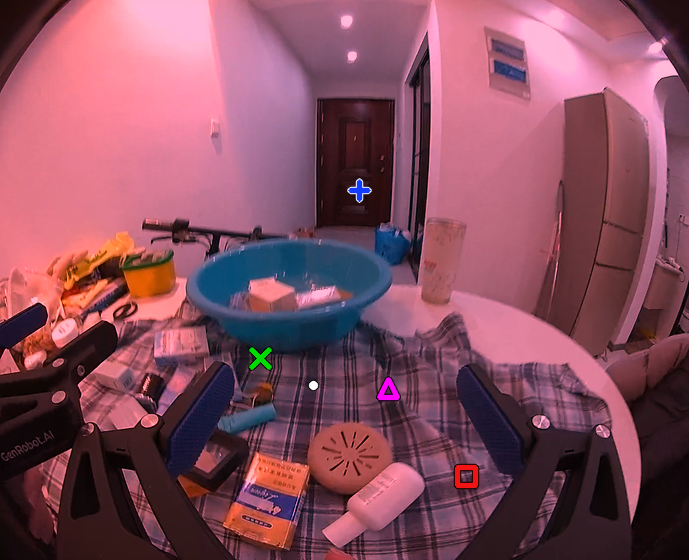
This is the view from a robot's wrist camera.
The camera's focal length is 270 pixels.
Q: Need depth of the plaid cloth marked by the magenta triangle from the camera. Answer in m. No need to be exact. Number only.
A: 0.29
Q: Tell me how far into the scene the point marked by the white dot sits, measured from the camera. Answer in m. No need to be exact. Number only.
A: 0.32
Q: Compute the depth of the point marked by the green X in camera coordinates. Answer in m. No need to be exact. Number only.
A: 0.35
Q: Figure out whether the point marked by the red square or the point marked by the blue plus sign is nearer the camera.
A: point marked by the red square
